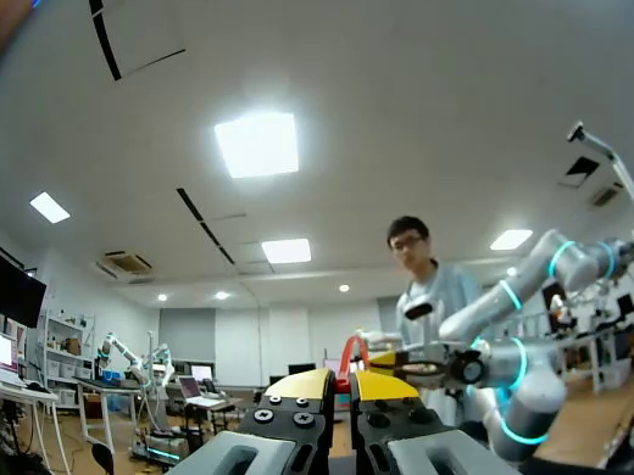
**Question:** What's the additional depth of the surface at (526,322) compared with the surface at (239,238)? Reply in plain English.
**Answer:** 3.2 ft, approximately.

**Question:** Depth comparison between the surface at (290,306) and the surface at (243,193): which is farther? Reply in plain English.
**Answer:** My answer is the surface at (290,306).

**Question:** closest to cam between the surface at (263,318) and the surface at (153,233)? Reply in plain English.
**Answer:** Closer: the surface at (153,233)

